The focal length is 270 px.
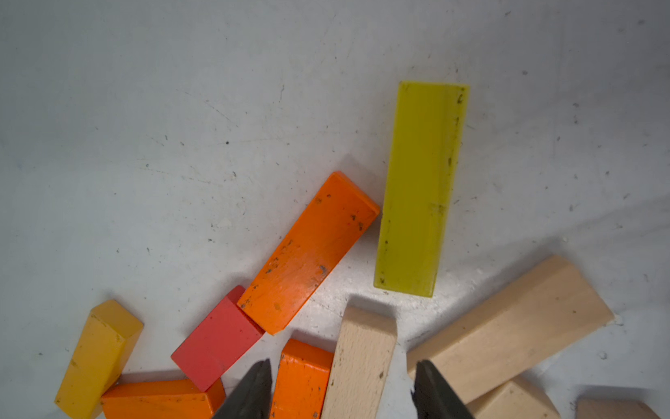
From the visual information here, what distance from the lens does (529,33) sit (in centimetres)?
11.5

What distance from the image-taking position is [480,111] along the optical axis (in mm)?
123

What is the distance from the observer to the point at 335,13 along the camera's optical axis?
131 millimetres

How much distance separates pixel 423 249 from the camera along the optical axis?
0.407ft

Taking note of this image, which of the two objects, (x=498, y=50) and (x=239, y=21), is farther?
(x=239, y=21)

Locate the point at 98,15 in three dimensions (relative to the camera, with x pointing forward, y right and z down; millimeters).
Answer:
(158, -130, -99)

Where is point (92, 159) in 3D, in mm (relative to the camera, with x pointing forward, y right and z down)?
(173, -148, -28)

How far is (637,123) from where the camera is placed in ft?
0.36

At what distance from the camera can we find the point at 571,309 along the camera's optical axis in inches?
4.49

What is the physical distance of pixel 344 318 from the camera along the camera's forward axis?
13.9 centimetres

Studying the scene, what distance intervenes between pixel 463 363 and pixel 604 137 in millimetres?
113

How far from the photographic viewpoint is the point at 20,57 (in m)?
0.17

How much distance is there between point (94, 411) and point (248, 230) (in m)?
0.17

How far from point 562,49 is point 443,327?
130 millimetres

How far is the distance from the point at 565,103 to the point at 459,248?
0.240 ft

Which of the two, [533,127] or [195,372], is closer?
[533,127]

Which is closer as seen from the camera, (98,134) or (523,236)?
(523,236)

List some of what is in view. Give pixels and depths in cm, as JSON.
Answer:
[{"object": "orange block", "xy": [301, 394], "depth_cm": 15.1}, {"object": "wooden block", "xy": [361, 378], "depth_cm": 14.0}, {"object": "lime block", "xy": [422, 187], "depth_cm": 12.0}, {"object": "yellow block", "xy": [99, 356], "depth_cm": 17.8}, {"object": "red block", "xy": [217, 339], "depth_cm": 15.7}]
